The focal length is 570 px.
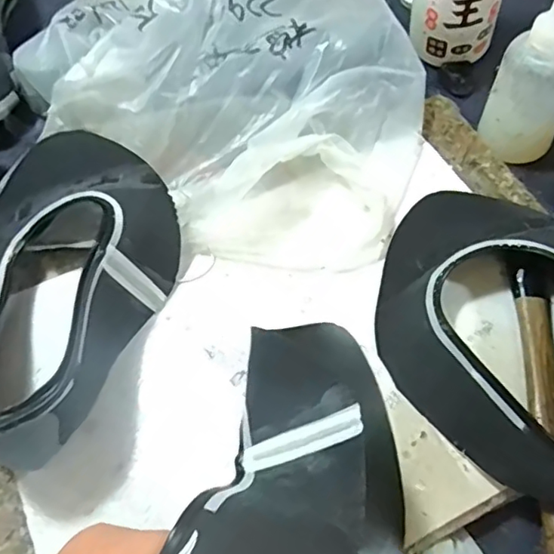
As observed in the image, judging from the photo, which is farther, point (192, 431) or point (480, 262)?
point (480, 262)

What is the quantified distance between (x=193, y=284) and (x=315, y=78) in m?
0.203

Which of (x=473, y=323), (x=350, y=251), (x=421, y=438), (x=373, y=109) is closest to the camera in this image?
(x=421, y=438)

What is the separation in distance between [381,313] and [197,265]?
0.480 feet

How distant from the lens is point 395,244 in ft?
1.425

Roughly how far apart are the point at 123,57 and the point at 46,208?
13.7 centimetres

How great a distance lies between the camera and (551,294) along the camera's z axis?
0.405 m

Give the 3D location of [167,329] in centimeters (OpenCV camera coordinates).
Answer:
(-7.8, 3.9, 41.6)

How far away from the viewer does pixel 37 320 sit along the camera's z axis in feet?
1.425

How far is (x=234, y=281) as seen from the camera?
17.18 inches

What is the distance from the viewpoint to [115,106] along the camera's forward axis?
1.569 feet

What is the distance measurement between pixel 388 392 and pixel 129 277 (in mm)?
194

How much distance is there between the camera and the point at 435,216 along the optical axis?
1.437 ft

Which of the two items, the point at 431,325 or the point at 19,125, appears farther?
the point at 19,125

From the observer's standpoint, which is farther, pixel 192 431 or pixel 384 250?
pixel 384 250

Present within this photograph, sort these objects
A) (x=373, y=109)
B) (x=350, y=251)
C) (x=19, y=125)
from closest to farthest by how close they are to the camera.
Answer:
(x=350, y=251), (x=373, y=109), (x=19, y=125)

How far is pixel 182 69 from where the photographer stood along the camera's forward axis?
1.556ft

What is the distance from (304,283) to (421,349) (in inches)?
4.08

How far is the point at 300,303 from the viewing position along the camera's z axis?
420mm

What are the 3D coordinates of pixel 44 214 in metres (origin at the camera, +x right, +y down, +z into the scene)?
(-0.169, -0.044, 0.434)

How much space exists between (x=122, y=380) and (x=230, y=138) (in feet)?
0.732

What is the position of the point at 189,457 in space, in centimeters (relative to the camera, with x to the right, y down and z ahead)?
(-5.6, 11.6, 36.1)

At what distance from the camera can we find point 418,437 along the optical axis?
0.357 m
